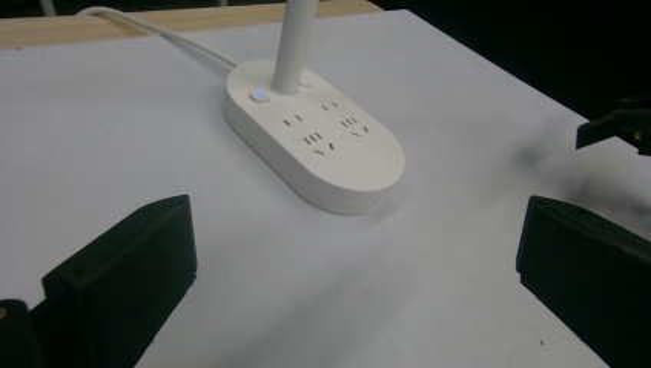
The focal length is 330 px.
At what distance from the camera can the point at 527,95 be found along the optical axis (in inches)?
19.93

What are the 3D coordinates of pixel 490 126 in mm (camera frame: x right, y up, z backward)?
(205, 72, -414)

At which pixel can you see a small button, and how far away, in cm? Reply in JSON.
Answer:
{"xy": [260, 95], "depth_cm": 27.4}

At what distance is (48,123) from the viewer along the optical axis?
0.794 ft

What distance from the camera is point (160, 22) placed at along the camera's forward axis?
1.359ft

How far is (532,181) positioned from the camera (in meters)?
0.359

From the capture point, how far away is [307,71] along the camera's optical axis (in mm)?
325

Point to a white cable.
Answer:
(165, 32)

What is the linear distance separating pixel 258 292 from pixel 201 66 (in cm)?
24.5

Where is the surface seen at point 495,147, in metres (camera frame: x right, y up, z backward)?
(0.196, 0.042, -0.384)

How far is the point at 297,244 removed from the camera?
0.230 m

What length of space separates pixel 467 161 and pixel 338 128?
6.24 inches

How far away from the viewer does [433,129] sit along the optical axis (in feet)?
1.232

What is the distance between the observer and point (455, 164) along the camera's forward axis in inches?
13.44

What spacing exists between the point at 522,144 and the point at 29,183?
0.474 m

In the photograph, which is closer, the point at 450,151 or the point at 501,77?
the point at 450,151

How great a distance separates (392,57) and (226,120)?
28.3 centimetres

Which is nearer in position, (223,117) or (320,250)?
(320,250)

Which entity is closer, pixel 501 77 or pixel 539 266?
pixel 539 266
